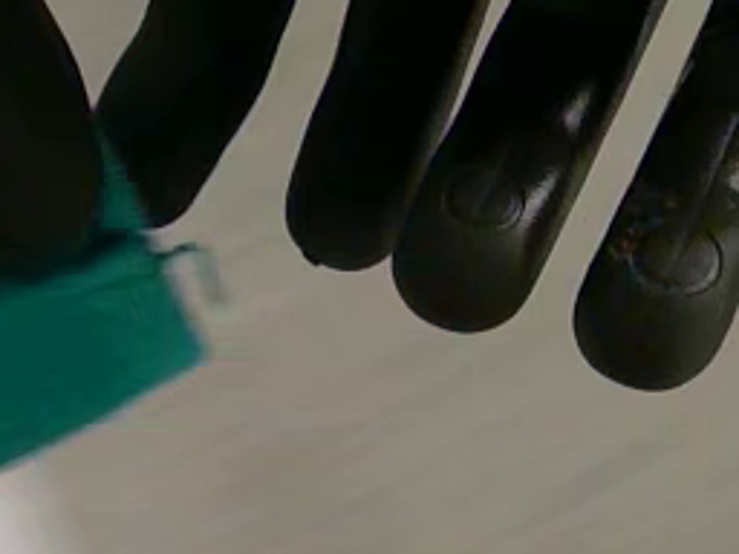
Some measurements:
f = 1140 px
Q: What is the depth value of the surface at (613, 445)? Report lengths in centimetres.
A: 56.7 centimetres
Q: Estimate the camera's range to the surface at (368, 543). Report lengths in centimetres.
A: 58.2 centimetres
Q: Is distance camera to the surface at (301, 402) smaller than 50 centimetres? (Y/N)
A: N
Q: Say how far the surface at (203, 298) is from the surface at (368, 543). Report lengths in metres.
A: 0.154 metres
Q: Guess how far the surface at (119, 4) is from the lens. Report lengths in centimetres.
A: 61.1 centimetres
